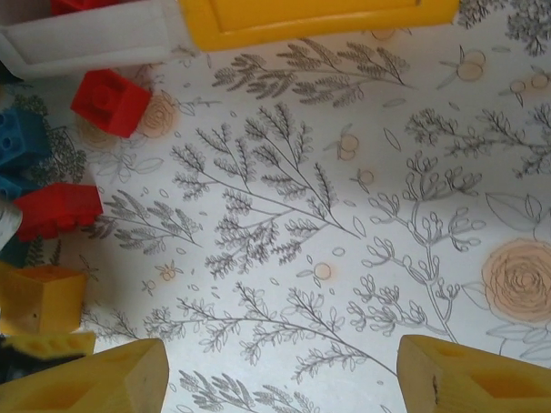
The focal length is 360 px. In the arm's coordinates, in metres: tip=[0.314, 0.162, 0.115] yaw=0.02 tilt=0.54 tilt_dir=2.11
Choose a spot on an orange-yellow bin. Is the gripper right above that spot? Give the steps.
Orange-yellow bin: pixel (312, 18)
Where the gripper would land: (334, 288)
Offset right in the picture ≈ 0.000 m
Offset up in the picture ≈ 0.125 m
Picture right, in the arm's axes = (cos(yaw), sin(yaw)) = (cos(0.02), sin(0.02)) = (1.000, 0.020)
Picture up, in the arm's axes = (-sin(yaw), cos(yaw)) = (-0.020, 1.000)
Move = offset right × picture right + offset up × picture up = 0.000 × (1.000, 0.020) + 0.125 × (-0.020, 1.000) = (-0.003, 0.125) m
Goal = tip + move = (0.314, 0.162) + (-0.003, 0.125) = (0.311, 0.287) m
Length of the move = √((-0.003)² + 0.125²) = 0.125 m
Lined up (within 0.02 m)? 0.125 ≥ 0.02, so no
